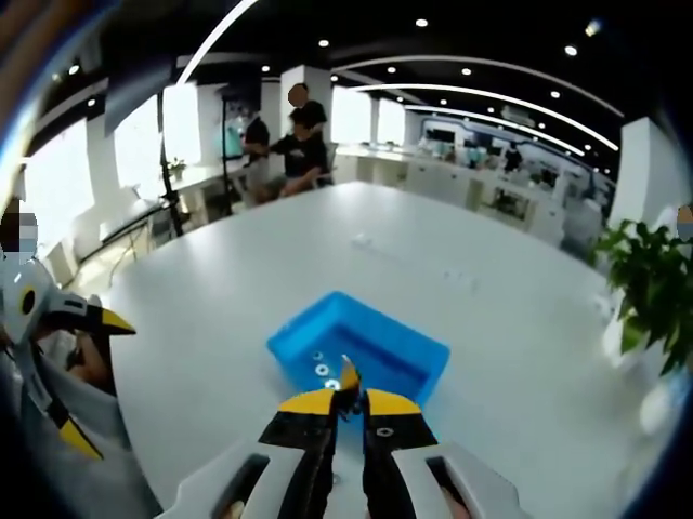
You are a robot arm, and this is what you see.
Estimate how far from the lens point [461, 172] is.
A) 823.8 cm
B) 96.8 cm
C) 197.6 cm
D) 403.5 cm
=> C) 197.6 cm
Is point [224, 269] nearer to the point the photo was taken from than point [350, 351]?
A) No
B) Yes
=> A) No
distance point [480, 337] and point [224, 269]
A) 49.3 cm
B) 23.3 cm
=> A) 49.3 cm
Is point [308, 330] set back farther from the camera than point [282, 274]?
A) No
B) Yes
=> A) No
Give me the direct distance from point [174, 136] to point [461, 172].
A) 1108.8 cm
B) 399.9 cm
C) 665.9 cm
D) 1846.2 cm
=> B) 399.9 cm
